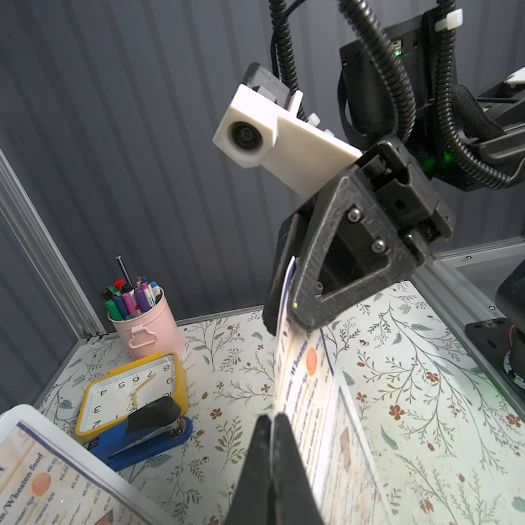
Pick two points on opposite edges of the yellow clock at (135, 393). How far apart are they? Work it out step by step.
Actual span ≈ 15.6 cm
Edges: (81, 409), (185, 380)
Span in pixels = √((185 − 81)² + (409 − 380)²) = 108 px
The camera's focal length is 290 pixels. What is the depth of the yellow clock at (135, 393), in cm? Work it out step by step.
Distance = focal length × actual span ÷ span in pixels = 290 × 15.6 ÷ 108 = 41.9 cm
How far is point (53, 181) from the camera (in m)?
0.542
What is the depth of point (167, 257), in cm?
62.0
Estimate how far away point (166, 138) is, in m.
0.514
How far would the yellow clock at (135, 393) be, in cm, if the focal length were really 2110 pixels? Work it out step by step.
Distance = focal length × actual span ÷ span in pixels = 2110 × 15.6 ÷ 108 = 304.8 cm
